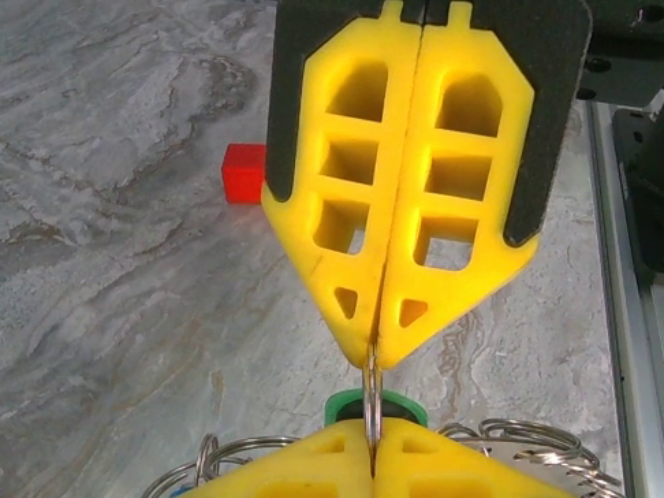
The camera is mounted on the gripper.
- Is the gap between the fingertips and the red block smaller than 10 centimetres?
(A) Yes
(B) No
- B
